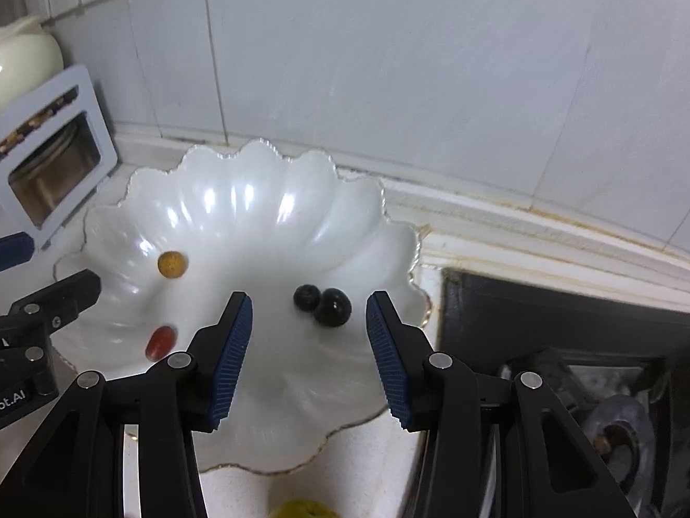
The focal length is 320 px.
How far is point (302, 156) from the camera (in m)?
0.302
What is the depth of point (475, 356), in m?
0.216
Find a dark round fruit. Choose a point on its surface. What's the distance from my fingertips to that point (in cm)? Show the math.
Where the fingertips would meet: at (311, 300), depth ≈ 12.9 cm
Dark round fruit: at (331, 311), depth ≈ 22.5 cm
Forward = object depth - fingertip depth = 22.5 - 12.9 = 9.6 cm
Right of the fingertips ≈ 1.5 cm
Down from the fingertips ≈ 3.6 cm
Total distance = sqrt(forward^2 + right^2 + down^2) = sqrt(9.6^2 + 1.5^2 + 3.6^2) = 10.4 cm
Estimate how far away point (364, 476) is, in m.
0.160
